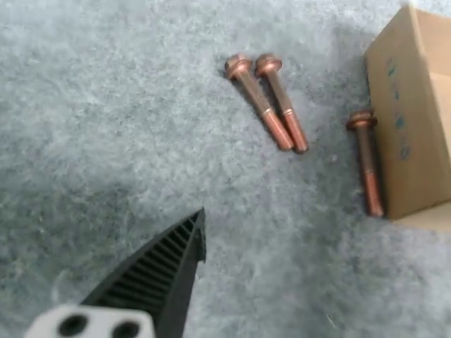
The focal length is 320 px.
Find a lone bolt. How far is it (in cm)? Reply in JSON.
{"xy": [368, 160], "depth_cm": 21.9}
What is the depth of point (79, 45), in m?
0.222
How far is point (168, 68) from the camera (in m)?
0.229
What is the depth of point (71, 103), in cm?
20.1
